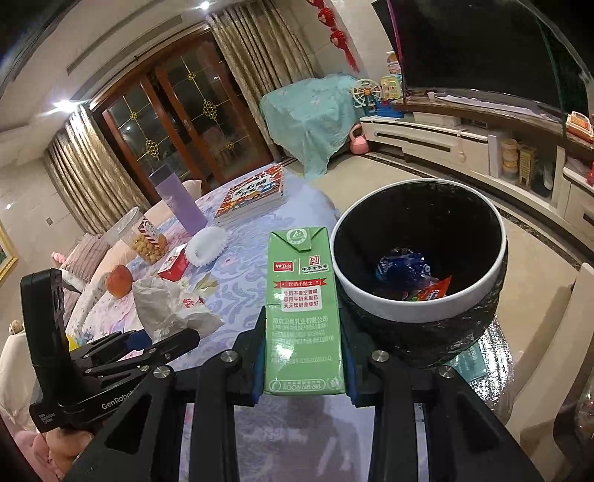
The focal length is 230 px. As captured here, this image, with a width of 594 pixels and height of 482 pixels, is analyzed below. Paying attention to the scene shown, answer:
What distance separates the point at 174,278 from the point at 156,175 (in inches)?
9.83

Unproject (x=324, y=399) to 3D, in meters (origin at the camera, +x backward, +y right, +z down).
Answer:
(-0.154, 0.018, 0.115)

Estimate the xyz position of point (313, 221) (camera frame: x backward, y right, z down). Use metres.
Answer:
(-0.351, 0.017, -0.051)

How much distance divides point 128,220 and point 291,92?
2134mm

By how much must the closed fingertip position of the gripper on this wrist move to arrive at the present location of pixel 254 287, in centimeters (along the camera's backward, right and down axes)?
(-16.0, -6.2, 0.6)

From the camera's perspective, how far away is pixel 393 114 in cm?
131.1

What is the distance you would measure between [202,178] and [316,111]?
168.9cm

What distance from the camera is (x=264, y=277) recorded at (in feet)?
0.966

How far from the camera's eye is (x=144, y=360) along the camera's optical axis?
0.390ft

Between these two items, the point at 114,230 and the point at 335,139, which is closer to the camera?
the point at 335,139

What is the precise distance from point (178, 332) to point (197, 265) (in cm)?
22.7

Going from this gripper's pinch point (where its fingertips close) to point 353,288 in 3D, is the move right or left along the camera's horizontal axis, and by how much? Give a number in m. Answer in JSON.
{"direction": "right", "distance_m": 0.045}

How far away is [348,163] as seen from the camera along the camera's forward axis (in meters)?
1.776

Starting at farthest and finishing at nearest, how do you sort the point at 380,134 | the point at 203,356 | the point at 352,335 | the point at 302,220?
the point at 380,134, the point at 302,220, the point at 203,356, the point at 352,335

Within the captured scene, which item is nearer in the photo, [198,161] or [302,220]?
[302,220]

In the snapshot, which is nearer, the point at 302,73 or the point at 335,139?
the point at 335,139

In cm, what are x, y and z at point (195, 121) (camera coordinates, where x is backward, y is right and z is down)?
(-220.1, -128.5, -161.8)

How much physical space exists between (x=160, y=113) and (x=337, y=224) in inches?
115.87

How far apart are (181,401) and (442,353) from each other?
0.241 meters

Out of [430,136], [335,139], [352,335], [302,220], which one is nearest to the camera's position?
[352,335]

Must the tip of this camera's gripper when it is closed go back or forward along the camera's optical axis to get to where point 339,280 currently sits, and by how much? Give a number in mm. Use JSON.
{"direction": "forward", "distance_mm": 92}

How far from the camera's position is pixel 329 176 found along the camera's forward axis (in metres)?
1.712

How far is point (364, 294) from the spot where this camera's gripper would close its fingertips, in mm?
80

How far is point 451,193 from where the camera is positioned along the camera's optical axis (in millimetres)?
245

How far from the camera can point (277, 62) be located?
1947 millimetres

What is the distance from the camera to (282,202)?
448 millimetres

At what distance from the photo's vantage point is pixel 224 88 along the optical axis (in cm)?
208.4
